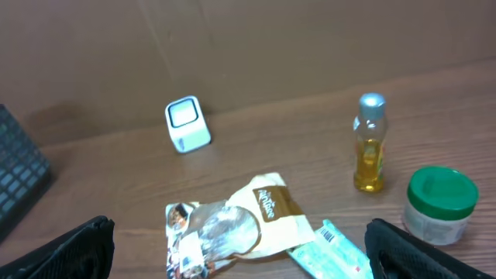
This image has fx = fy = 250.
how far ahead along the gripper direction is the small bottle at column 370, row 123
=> about 248 millimetres
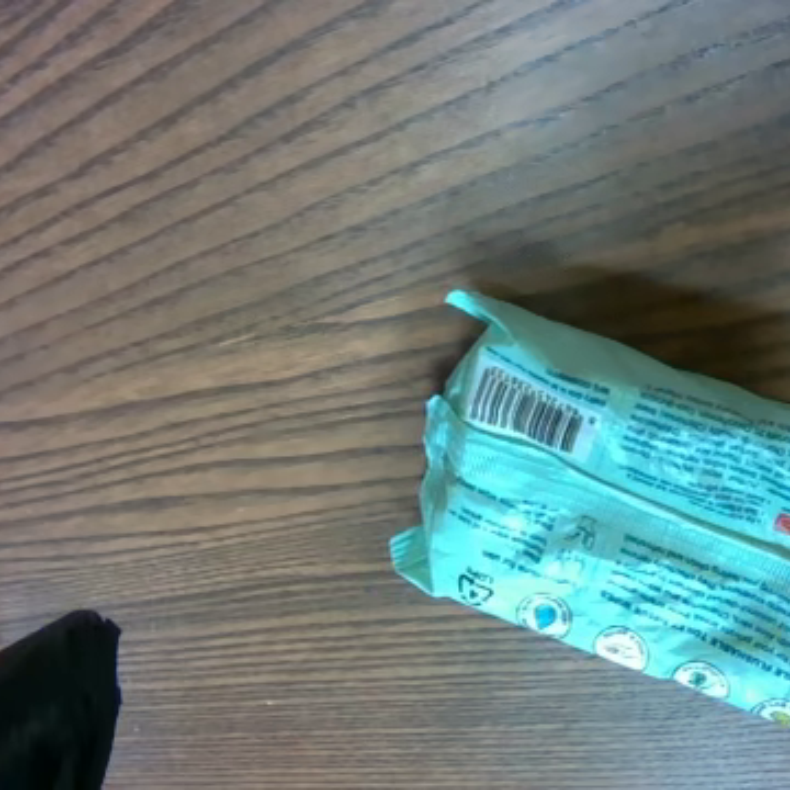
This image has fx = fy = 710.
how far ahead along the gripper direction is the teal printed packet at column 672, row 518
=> about 50 millimetres
